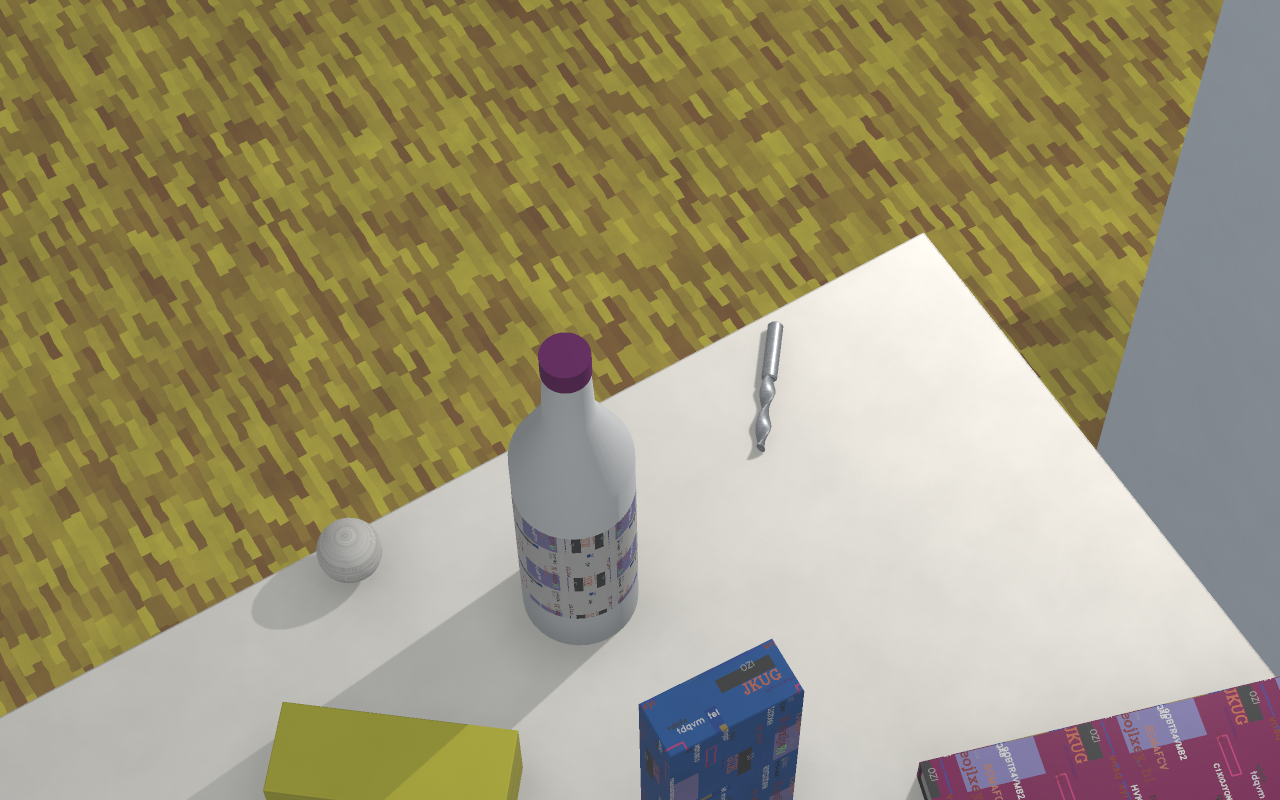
The Euclidean distance from the spot at (560, 575) to the bottle located at (574, 503) measures 0.09 m.
Looking through the camera, the bottle located at (574, 503) is about 1.57 m away.
The ball located at (349, 550) appears at a camera distance of 1.72 m.
Between the ball located at (349, 550) and the spot at (322, 268), the distance is 1.10 m.
In camera coordinates, the spot at (560, 575) has a depth of 1.65 m.
